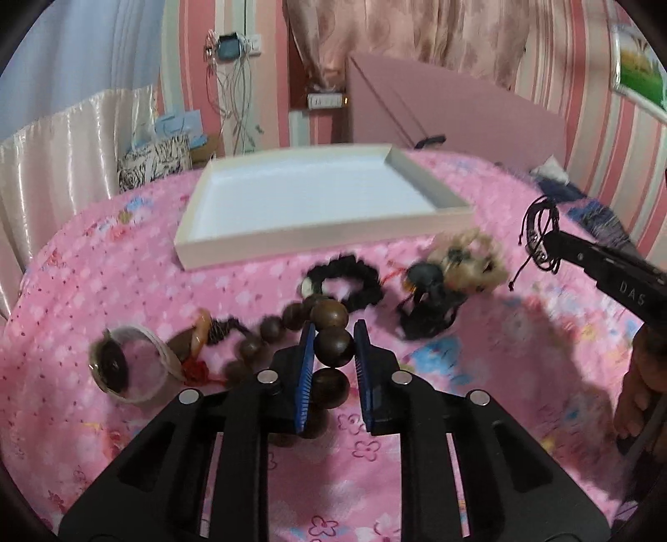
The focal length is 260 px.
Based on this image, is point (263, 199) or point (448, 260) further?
point (263, 199)

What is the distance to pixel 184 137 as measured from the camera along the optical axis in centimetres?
61.3

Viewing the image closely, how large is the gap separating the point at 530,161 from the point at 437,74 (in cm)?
100.4

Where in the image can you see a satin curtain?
(63, 146)

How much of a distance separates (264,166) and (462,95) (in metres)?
1.19

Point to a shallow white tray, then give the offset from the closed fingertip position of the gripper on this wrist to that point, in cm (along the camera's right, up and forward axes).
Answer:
(209,261), offset (-13.4, 4.0, 12.6)

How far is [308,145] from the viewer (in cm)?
109.3

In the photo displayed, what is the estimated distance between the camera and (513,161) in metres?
1.27

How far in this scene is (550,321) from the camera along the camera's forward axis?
0.21 m

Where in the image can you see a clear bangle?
[138,367]

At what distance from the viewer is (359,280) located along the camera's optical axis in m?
0.24

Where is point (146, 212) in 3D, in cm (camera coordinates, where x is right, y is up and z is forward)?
(-30.3, 8.8, 33.3)

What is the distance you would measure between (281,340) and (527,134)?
1929mm

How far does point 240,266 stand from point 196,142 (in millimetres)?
765

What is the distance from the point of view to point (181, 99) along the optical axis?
0.77 metres

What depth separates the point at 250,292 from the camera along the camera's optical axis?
0.24 metres

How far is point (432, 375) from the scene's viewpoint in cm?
17.2

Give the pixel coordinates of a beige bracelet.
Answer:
[475, 259]

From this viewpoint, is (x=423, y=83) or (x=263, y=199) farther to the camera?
(x=423, y=83)

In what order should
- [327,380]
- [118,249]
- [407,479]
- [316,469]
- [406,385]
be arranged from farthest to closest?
1. [118,249]
2. [316,469]
3. [327,380]
4. [406,385]
5. [407,479]

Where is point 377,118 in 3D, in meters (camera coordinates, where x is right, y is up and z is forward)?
(0.187, 0.626, 0.952)

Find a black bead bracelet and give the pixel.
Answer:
(354, 274)
